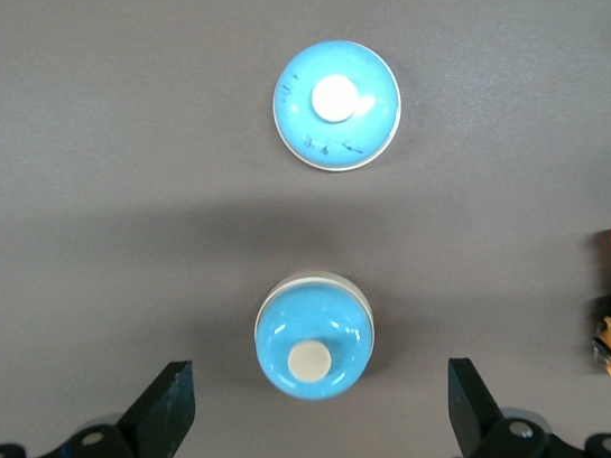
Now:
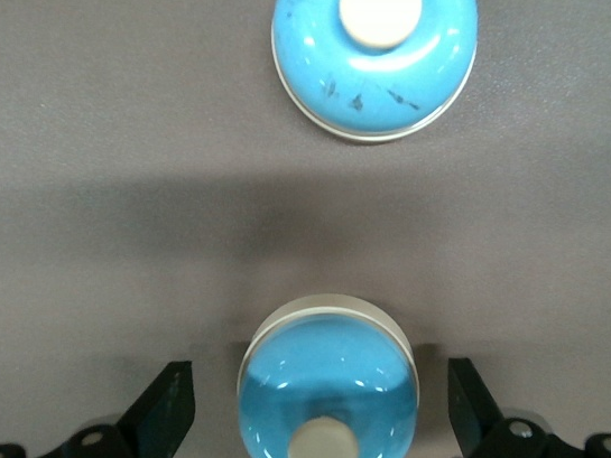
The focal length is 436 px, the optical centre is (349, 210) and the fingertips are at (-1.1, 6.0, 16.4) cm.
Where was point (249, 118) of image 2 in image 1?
[259, 156]
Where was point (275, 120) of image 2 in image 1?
[276, 157]
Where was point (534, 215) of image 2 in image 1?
[447, 215]
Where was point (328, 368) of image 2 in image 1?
[313, 314]
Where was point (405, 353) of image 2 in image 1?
[363, 307]
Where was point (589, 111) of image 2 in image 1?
[479, 147]
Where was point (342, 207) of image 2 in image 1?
[320, 214]
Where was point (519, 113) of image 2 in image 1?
[434, 149]
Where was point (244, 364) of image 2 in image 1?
[260, 315]
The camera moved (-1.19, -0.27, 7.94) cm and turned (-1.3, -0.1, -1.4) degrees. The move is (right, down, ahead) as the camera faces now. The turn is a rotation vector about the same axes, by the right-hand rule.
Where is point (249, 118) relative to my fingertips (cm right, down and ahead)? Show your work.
In image 1: (259, 156)
Lens distortion: small
Without the rotation = (259, 156) rotated by (1.3, 0.1, 1.4) degrees = (261, 144)
Shift in y = 144 - 118 = 26 px
Pixels from centre = 144 - 210 = -66 px
Depth = (focal length · move down - pixels from centre · move ahead) / shift = (436 · (-0.27) - (-66) · 7.94) / 26 = (-117.72 - (-524.04)) / 26 = 406.32 / 26 = 15.6 cm
Right of the camera = (x - centre x) · depth / focal length = (249 - 349) · 15.6 / 436 = -3.6 cm
Down from the camera = (y - centre y) · depth / focal length = (118 - 210) · 15.6 / 436 = -3.3 cm
Offset = (right, down, depth) - fingertips = (-3.6, -3.3, 15.6) - (-1.1, 6.0, 16.4) = (-2.5, -9.3, -0.8) cm
If I closed now, would that point be between the fingertips? no
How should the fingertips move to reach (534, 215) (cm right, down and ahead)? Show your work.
In image 1: (447, 215)
Lens distortion: small
Without the rotation = (447, 215) rotated by (1.3, 0.1, 1.4) degrees = (448, 208)
Shift in x = 448 - 534 = -86 px
Pixels from centre = 448 - 349 = 99 px
Depth = (focal length · move right - pixels from centre · move ahead) / shift = (436 · (-1.19) - 99 · 7.94) / (-86) = (-518.84 - 786.06) / (-86) = -1304.9 / (-86) = 15.2 cm
Right of the camera = (x - centre x) · depth / focal length = (534 - 349) · 15.2 / 436 = 6.4 cm
Down from the camera = (y - centre y) · depth / focal length = (215 - 210) · 15.2 / 436 = 0.2 cm
Offset = (right, down, depth) - fingertips = (6.4, 0.2, 15.2) - (-1.1, 6.0, 16.4) = (7.5, -5.8, -1.2) cm
If I closed now, would that point be between the fingertips? no
